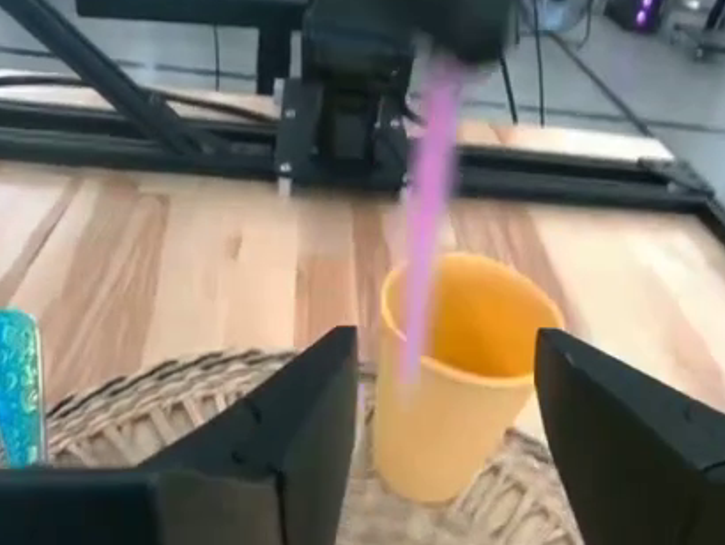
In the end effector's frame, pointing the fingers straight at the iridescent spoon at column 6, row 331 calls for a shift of 142 millimetres to the left and 36 millimetres down.
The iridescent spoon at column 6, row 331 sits 164 millimetres from the gripper's fingertips.
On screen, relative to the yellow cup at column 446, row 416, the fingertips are higher.
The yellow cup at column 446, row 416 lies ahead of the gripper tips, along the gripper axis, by 104 millimetres.
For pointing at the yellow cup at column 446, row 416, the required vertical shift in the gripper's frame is down.
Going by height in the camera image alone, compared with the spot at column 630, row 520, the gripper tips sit higher.
